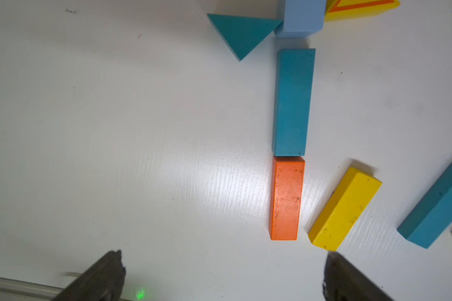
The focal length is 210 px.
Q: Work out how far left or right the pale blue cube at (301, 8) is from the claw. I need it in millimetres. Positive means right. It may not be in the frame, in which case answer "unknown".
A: 57
